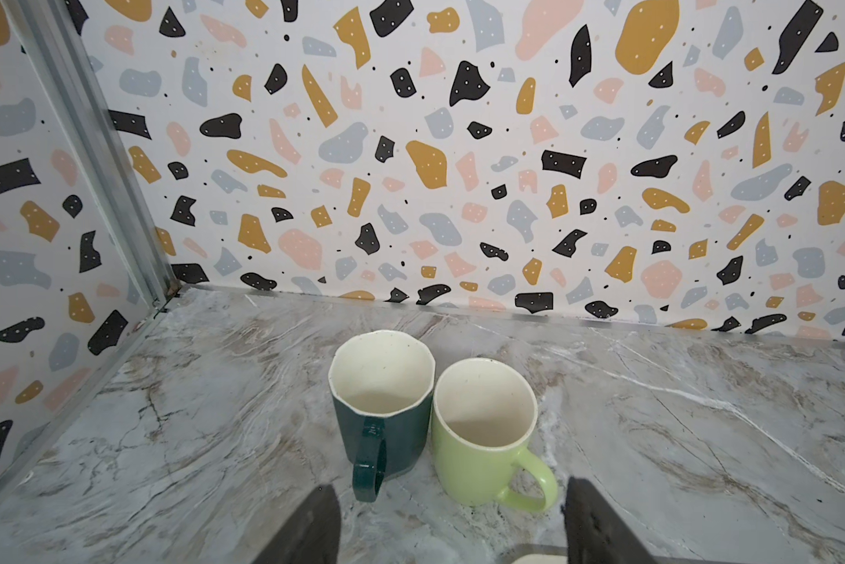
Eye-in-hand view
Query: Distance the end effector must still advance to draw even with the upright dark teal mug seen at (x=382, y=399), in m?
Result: 0.221 metres
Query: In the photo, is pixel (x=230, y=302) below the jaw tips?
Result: no
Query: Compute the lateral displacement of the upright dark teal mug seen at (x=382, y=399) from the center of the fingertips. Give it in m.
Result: left 0.063 metres
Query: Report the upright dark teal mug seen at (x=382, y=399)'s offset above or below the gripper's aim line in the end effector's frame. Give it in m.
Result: down 0.166 metres
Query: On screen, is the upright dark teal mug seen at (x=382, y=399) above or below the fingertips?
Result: above
